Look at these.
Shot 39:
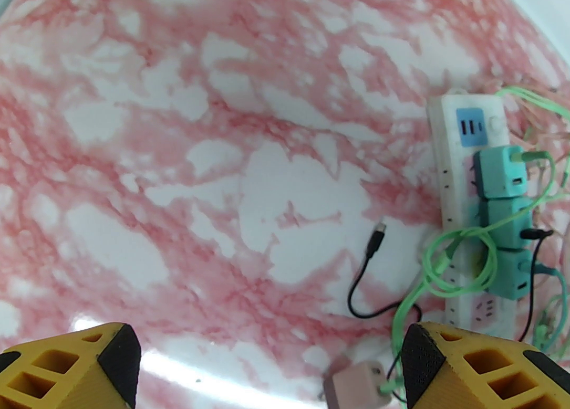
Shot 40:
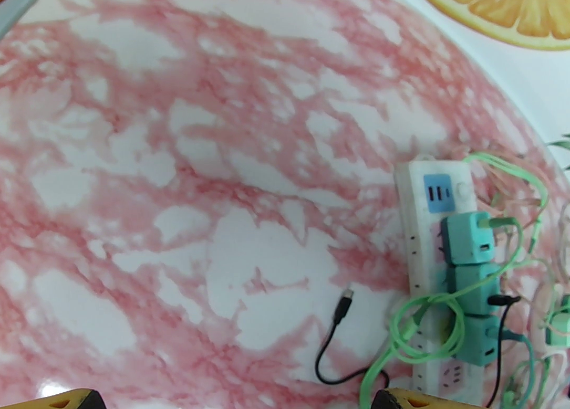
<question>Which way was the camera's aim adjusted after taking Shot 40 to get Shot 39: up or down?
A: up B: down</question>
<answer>B</answer>
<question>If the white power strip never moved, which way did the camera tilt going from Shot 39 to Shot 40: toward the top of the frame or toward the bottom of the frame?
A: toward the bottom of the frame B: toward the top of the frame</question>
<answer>B</answer>
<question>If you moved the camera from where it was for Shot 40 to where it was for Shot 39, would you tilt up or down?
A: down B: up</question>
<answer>A</answer>
